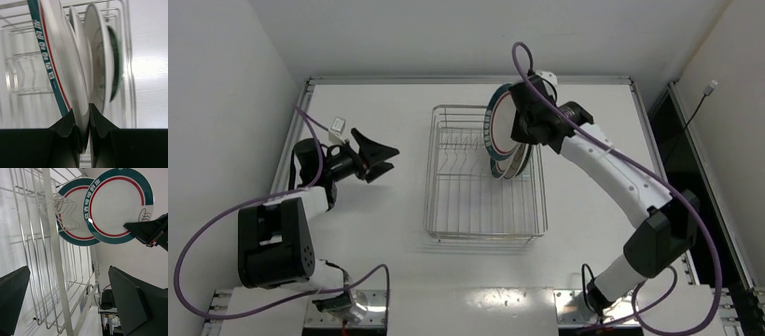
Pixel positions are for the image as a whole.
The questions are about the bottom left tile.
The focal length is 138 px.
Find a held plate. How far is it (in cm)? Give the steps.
Location: (117, 202)
Opposite edges: (83, 206), (153, 206)
Apparent size = 153 - 83 = 70 px
True size ≈ 18.6 cm
Depth = focal length × true size / apparent size = 138 × 18.6 / 70 = 36.7 cm
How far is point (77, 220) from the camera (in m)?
0.423
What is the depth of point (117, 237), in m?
0.395
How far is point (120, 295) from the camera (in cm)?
11.1
